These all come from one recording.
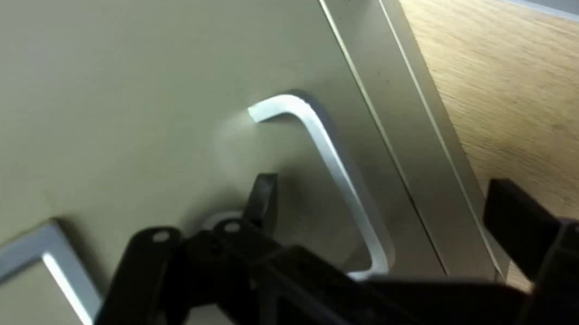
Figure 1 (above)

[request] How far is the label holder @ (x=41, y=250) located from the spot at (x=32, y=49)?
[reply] approx. 6.2cm
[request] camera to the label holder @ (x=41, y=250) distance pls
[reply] approx. 11.5cm
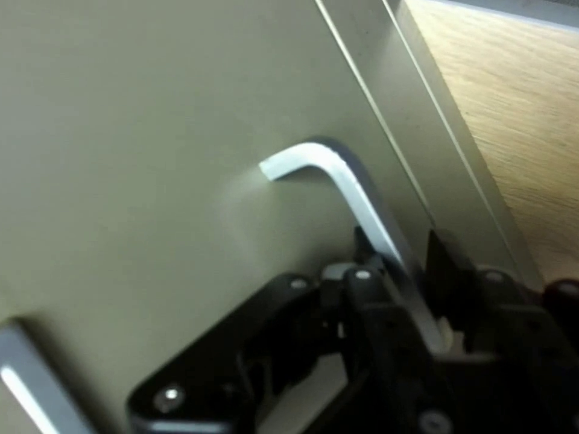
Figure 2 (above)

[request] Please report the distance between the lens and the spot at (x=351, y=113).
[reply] approx. 21.9cm
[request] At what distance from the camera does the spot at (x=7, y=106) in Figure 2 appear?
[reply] approx. 11.5cm
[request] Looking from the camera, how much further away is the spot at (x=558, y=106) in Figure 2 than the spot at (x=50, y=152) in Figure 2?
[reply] approx. 18.0cm
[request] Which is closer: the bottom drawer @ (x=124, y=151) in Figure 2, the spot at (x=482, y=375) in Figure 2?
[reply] the spot at (x=482, y=375) in Figure 2
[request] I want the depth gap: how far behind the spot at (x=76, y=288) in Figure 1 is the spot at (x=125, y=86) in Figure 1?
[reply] approx. 2.3cm
